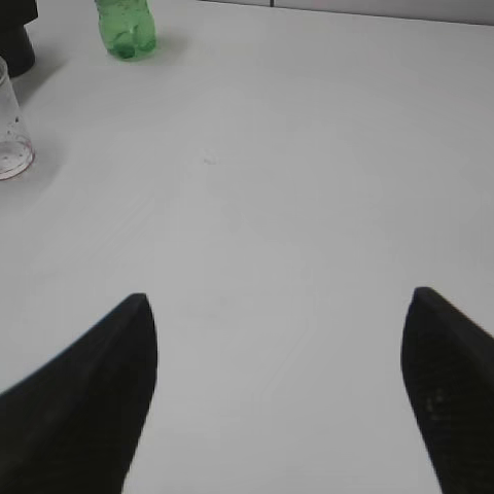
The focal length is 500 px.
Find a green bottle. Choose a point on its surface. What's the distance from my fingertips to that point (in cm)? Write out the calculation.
Where the fingertips would meet: at (283, 334), depth ≈ 12.1 cm
Green bottle: at (127, 26), depth ≈ 54.0 cm
Forward = object depth - fingertip depth = 54.0 - 12.1 = 41.9 cm
Right of the fingertips ≈ -17.0 cm
Down from the fingertips ≈ -24.0 cm
Distance = sqrt(forward^2 + right^2 + down^2) = sqrt(41.9^2 + (-17.0)^2 + (-24.0)^2) = 51.2 cm
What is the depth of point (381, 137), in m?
0.49
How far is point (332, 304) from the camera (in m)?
0.37
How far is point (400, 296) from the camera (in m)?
0.38
